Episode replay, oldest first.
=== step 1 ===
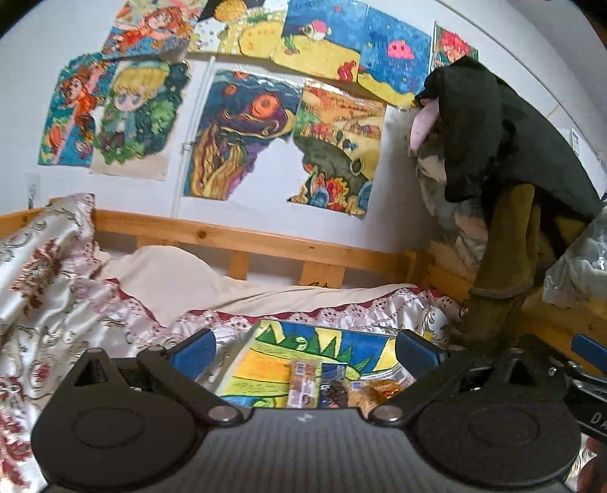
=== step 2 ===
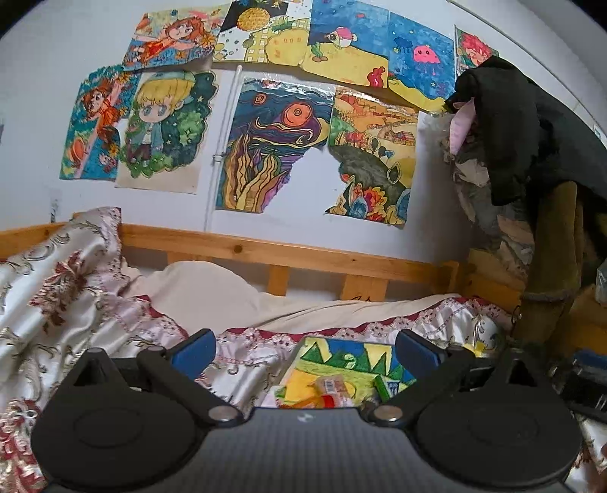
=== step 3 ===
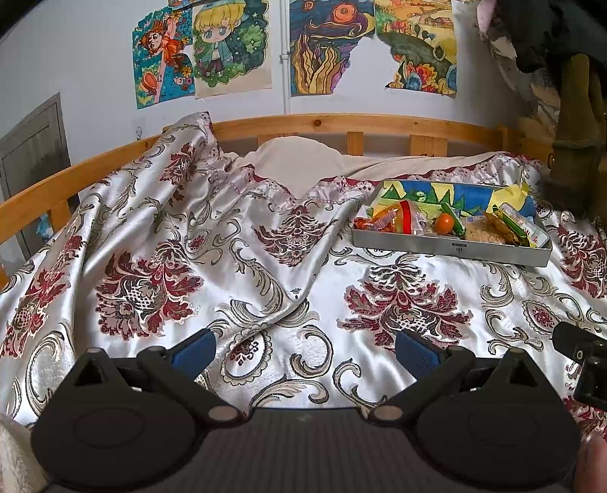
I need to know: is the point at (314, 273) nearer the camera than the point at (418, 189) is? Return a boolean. true
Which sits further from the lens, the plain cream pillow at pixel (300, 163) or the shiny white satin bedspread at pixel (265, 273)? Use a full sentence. Of the shiny white satin bedspread at pixel (265, 273) and the plain cream pillow at pixel (300, 163), the one farther from the camera is the plain cream pillow.
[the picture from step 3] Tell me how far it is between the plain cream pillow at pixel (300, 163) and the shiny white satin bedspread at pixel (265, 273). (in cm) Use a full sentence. The segment joining the plain cream pillow at pixel (300, 163) and the shiny white satin bedspread at pixel (265, 273) has a length of 42.1 cm.
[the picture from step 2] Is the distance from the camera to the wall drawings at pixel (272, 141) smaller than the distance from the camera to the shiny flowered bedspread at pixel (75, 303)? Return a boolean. false
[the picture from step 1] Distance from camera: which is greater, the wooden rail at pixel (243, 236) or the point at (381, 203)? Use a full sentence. Of the wooden rail at pixel (243, 236) and the point at (381, 203), the one sitting further away is the point at (381, 203).
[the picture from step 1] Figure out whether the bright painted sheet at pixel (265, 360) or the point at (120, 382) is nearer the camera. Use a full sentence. Looking at the point at (120, 382) and the bright painted sheet at pixel (265, 360), the camera sits closer to the point at (120, 382).
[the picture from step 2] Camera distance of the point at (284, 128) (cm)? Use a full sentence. The distance from the camera to the point at (284, 128) is 67.4 cm.
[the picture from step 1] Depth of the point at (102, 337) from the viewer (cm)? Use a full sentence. The camera sees the point at (102, 337) at a depth of 36.1 cm.
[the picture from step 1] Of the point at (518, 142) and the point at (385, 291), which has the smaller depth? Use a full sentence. Looking at the point at (518, 142) and the point at (385, 291), what sits nearer the lens is the point at (518, 142).
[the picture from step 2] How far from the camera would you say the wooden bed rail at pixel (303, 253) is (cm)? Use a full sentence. Measured from the camera, the wooden bed rail at pixel (303, 253) is 67.8 cm away.
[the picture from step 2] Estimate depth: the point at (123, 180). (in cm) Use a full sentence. Seen from the camera, the point at (123, 180) lies at a depth of 63.3 cm.
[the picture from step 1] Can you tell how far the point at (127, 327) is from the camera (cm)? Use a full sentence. The point at (127, 327) lies at roughly 43.8 cm from the camera.
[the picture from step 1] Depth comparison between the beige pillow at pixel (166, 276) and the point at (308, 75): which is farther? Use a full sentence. Comparing the point at (308, 75) and the beige pillow at pixel (166, 276), the more distant object is the point at (308, 75).
